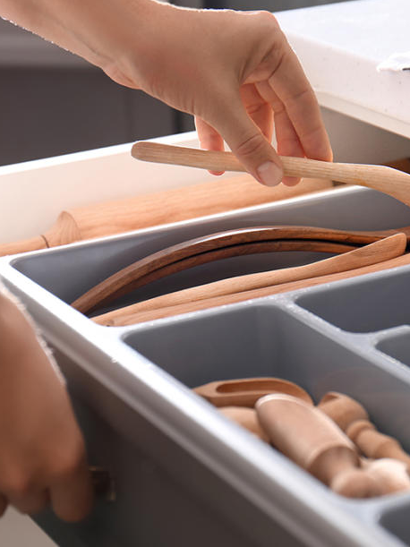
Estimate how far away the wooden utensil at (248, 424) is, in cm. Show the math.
Edges: (218, 408), (268, 441)
Real size ≈ 3.2 cm
Size in pixels = √((268 − 218)² + (441 − 408)²) = 60 px
Focal length ≈ 1070 px
Distance = focal length × real size / size in pixels = 1070 × 3.2 / 60 = 57.1 cm
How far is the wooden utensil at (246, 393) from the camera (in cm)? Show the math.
Edges: (197, 394), (304, 389)
Real size ≈ 6.3 cm
Size in pixels = √((304 − 197)² + (394 − 389)²) = 107 px
Distance = focal length × real size / size in pixels = 1070 × 6.3 / 107 = 63.0 cm
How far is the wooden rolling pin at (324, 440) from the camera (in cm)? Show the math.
Edges: (261, 397), (375, 496)
Real size ≈ 7.4 cm
Size in pixels = √((375 − 261)² + (496 − 397)²) = 151 px
Distance = focal length × real size / size in pixels = 1070 × 7.4 / 151 = 52.4 cm
